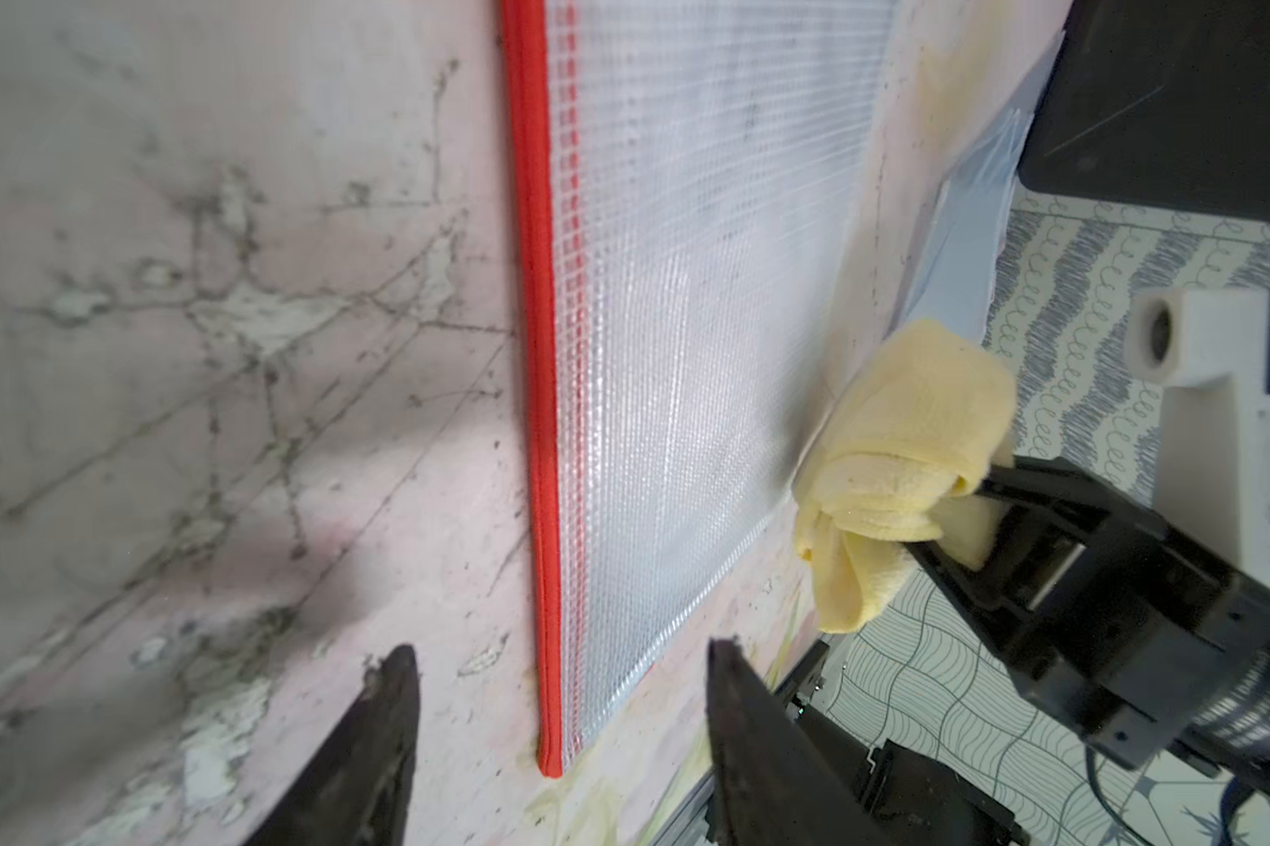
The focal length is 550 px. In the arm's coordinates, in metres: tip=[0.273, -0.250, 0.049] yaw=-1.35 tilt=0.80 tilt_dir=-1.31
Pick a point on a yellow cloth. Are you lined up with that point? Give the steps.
Yellow cloth: at (903, 438)
Spot straight below the gripper: (456, 576)
Error right in the image ~ 0.151 m
Error up in the image ~ -0.016 m (measured parallel to the ground, though from here the point appears above the landing spot)
Image right, in the arm's axes = (cos(yaw), sin(yaw)) = (cos(-1.35), sin(-1.35)) = (0.219, -0.976)
Image up, in the arm's axes = (-sin(yaw), cos(yaw)) = (0.976, 0.219)
Move = error right * image right + error up * image up = 0.151 * (0.219, -0.976) + (-0.016) * (0.976, 0.219) = (0.017, -0.151) m
Target = tip + move = (0.273, -0.250) + (0.017, -0.151) = (0.290, -0.401) m
Length of the move = sqrt(0.017**2 + (-0.151)**2) = 0.152 m
Lined up (within 0.02 m)? 0.152 >= 0.02, so no
